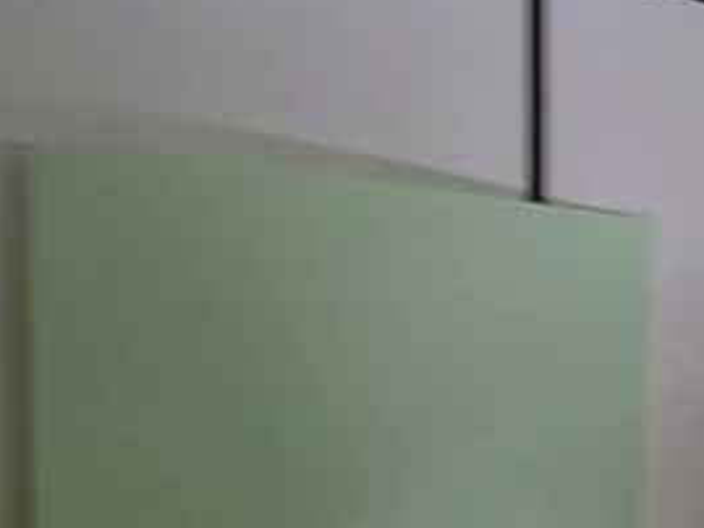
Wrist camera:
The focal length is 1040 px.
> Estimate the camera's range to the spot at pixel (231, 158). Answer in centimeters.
Approx. 10.9 centimeters.
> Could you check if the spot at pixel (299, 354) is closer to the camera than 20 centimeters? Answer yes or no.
Yes.
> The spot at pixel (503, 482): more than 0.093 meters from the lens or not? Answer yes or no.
Yes.
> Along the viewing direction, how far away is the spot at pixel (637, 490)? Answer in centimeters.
Approx. 15.3 centimeters.
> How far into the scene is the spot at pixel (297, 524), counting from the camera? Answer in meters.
Approx. 0.114 meters.
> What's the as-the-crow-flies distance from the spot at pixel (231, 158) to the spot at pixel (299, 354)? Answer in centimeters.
Approx. 2.2 centimeters.
